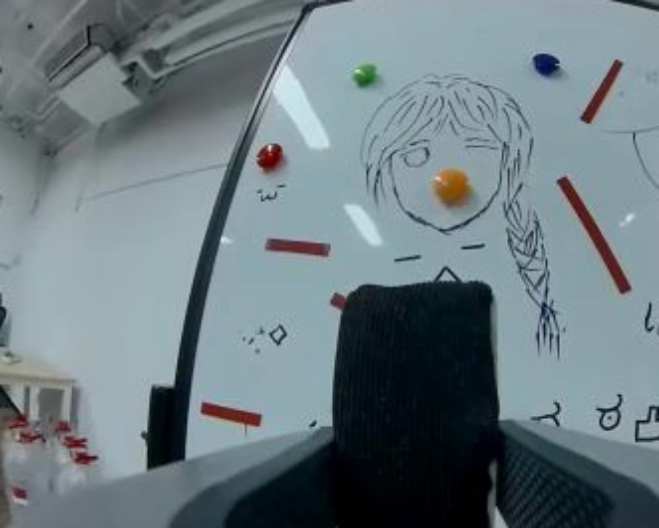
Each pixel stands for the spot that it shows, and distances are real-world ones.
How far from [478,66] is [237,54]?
2.618 metres

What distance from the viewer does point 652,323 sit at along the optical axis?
0.433 ft

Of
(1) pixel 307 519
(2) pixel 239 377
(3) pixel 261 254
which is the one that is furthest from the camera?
(3) pixel 261 254

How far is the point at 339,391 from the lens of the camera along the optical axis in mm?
85

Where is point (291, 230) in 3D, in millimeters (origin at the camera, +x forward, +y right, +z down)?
(273, -34, -30)

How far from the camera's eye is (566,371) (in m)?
0.151

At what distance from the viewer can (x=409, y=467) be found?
2.81 inches

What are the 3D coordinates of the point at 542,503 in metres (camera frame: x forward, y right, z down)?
(0.048, 0.048, 0.059)

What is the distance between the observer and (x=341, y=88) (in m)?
0.317

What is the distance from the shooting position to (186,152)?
198.1 centimetres

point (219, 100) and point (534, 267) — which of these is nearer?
point (534, 267)

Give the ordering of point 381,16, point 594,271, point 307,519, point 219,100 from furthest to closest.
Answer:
point 219,100
point 381,16
point 594,271
point 307,519

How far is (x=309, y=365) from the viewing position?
226mm

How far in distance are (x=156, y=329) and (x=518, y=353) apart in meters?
1.781

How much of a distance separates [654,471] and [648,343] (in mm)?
186

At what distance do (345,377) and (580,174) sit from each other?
249 mm

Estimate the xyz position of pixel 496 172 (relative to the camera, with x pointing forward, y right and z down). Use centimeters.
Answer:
(21.7, 13.4, -7.9)

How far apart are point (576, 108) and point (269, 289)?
332 mm

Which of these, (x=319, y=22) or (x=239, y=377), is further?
(x=319, y=22)

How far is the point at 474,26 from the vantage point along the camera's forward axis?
286 mm

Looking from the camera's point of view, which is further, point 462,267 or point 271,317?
point 271,317

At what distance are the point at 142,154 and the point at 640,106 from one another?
2.825m

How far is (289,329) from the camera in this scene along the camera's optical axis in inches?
9.54
